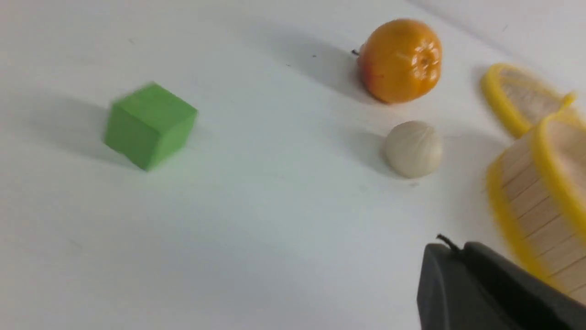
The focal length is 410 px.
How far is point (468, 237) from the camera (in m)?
0.350
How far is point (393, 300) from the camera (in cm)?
26.4
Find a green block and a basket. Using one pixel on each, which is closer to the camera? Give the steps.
Green block: at (151, 120), depth ≈ 22.5 cm
Basket: at (536, 179), depth ≈ 36.0 cm
Comparison: 22.5 < 36.0
Closer: green block
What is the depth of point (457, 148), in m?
0.441
